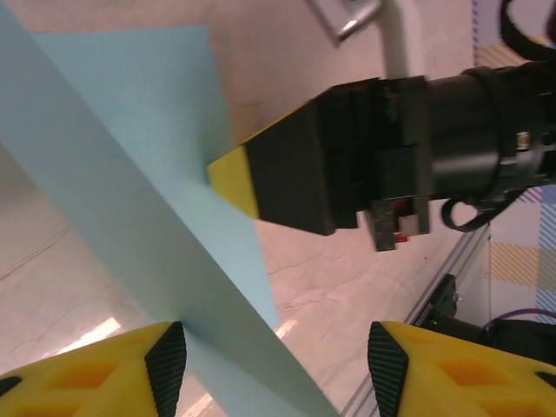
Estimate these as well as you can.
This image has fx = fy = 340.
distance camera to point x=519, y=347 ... 341 millimeters
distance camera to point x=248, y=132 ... 201 millimeters
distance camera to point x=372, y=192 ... 142 millimeters
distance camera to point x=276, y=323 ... 236 millimeters
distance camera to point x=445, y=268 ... 475 millimeters
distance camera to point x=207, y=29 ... 175 millimeters
